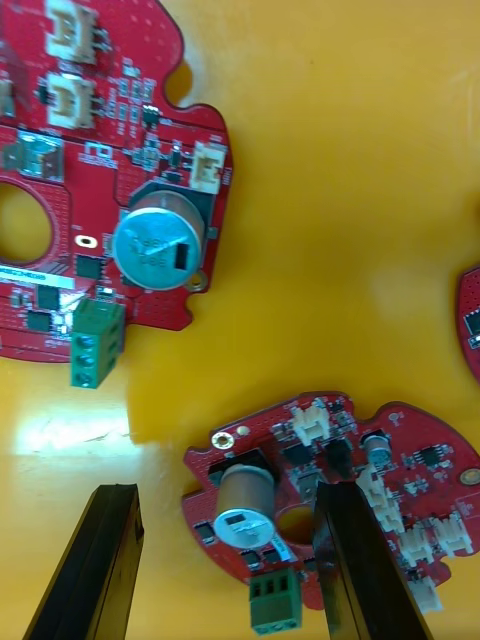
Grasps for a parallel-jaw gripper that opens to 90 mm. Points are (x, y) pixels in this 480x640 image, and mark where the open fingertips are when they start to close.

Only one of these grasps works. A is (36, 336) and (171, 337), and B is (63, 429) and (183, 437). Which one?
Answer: A

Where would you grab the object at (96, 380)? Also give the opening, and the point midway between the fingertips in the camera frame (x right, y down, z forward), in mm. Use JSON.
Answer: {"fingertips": [[30, 322], [163, 354]], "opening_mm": 33, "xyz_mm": [-32, 7, 94]}

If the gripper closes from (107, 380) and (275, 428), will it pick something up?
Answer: No

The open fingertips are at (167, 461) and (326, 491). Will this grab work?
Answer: Yes

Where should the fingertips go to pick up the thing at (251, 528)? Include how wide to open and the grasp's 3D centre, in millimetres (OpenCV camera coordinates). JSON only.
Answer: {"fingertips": [[178, 481], [311, 493]], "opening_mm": 38, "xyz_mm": [4, 50, 111]}

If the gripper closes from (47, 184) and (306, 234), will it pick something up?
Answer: Yes

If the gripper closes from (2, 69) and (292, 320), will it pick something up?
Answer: No

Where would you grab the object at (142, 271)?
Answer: [[104, 190], [234, 275]]

